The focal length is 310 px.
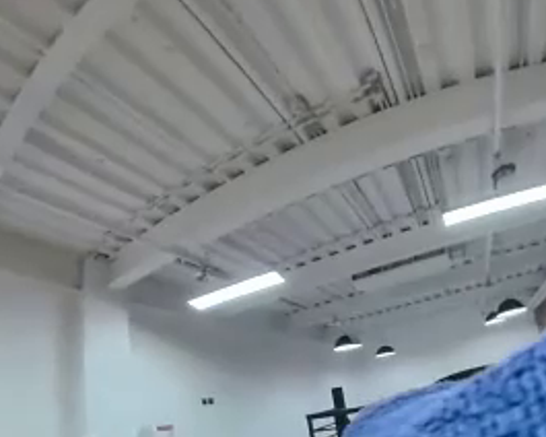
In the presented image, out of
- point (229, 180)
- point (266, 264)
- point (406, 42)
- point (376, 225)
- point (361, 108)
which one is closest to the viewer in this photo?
point (406, 42)

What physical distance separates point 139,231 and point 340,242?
7.264 ft

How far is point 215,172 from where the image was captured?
8.620 ft

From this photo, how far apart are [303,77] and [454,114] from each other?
0.958 meters

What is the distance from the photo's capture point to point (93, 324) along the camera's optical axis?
10.076ft

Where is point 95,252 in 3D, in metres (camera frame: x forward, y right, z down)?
(3.412, -1.922, 0.275)

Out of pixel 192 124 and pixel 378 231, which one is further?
pixel 378 231

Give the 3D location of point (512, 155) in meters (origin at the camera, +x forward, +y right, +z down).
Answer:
(2.398, 2.110, -0.728)

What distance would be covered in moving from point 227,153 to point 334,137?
2.622 feet

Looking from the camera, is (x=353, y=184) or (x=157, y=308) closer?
(x=353, y=184)

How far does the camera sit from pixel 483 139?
2281 mm

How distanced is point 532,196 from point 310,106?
1834 millimetres

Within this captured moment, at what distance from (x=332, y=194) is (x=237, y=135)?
1069 mm

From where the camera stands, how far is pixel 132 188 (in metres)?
2.716

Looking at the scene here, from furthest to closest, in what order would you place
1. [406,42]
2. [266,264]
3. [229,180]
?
[266,264]
[229,180]
[406,42]

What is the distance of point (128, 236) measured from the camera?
3147 millimetres

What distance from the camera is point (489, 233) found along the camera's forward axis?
117.70 inches

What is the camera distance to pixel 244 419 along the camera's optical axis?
422.4 centimetres

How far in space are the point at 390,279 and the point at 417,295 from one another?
0.644m

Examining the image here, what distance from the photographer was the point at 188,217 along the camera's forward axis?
2815 mm

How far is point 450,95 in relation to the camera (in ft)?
6.166

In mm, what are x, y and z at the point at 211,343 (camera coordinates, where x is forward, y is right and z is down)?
(4461, -978, 1759)

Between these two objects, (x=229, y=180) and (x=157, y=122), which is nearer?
(x=157, y=122)
